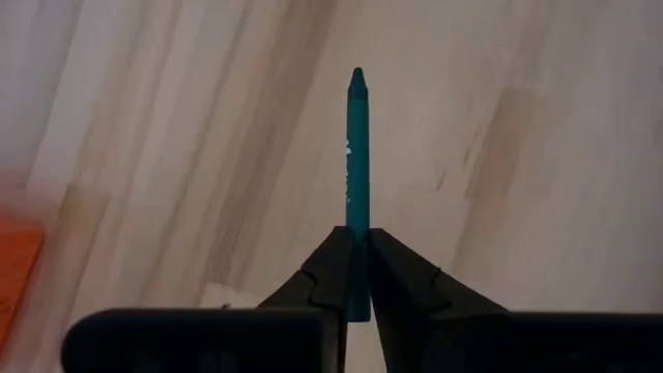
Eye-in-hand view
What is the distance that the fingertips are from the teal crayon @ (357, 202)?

0.016 m

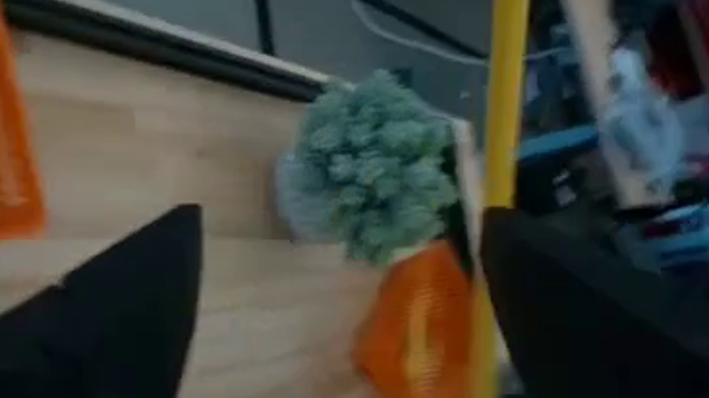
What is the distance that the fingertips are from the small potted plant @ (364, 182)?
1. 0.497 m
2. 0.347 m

2. 0.347 m

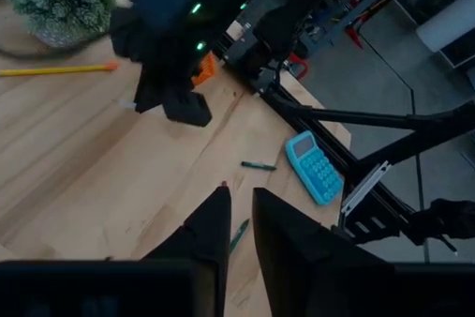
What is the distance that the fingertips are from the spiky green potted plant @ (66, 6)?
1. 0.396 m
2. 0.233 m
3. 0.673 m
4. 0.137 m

1. 0.396 m

